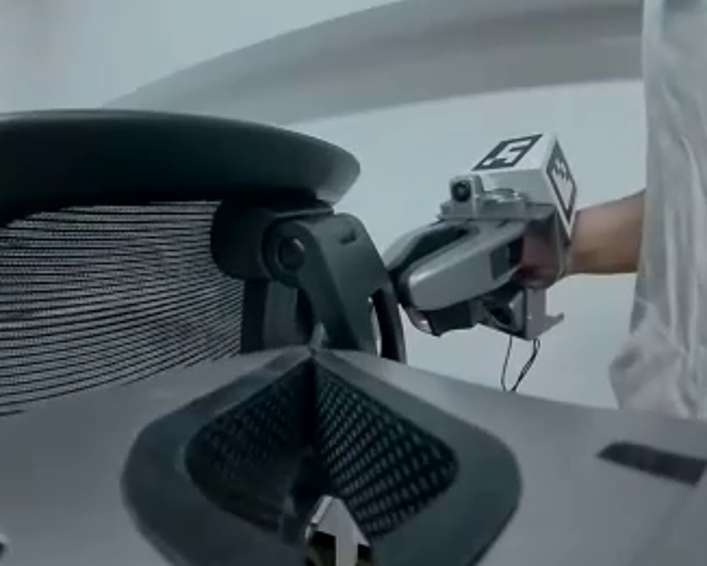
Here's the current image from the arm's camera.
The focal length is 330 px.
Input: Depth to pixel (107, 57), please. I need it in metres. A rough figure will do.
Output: about 0.80 metres
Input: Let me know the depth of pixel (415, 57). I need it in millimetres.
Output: about 655 millimetres
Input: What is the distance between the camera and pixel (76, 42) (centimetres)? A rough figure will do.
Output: about 85 centimetres
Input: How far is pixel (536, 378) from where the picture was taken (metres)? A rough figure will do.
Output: about 0.82 metres
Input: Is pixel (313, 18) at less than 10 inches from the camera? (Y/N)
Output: N
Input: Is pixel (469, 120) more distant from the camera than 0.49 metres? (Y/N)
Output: Y
